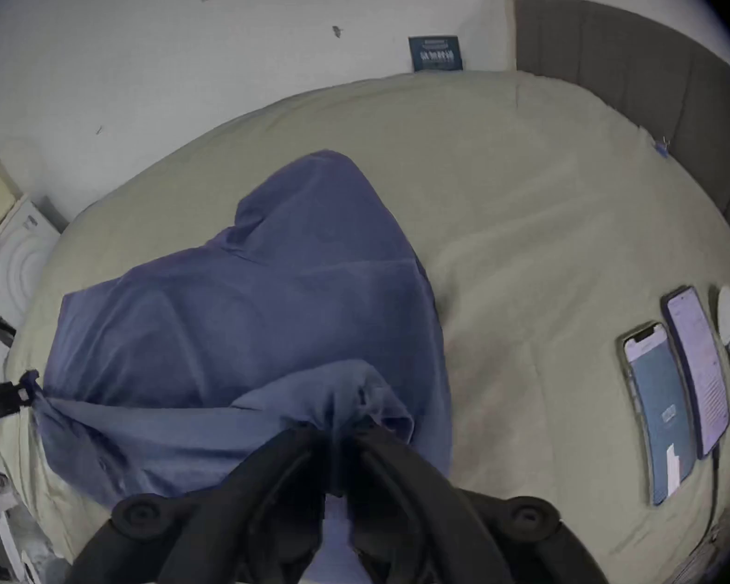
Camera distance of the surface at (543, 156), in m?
0.258 m.
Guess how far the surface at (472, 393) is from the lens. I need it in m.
0.150 m.
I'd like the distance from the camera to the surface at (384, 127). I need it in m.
0.361 m.
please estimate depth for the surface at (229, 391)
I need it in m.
0.164 m.
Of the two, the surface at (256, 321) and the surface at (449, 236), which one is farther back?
The surface at (449, 236).
